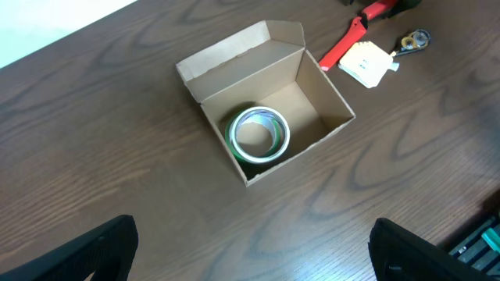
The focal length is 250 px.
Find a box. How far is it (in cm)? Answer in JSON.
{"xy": [258, 69], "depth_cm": 40.3}
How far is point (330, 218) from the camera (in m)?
0.435
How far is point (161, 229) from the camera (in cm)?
43.2
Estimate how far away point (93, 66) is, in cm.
51.5
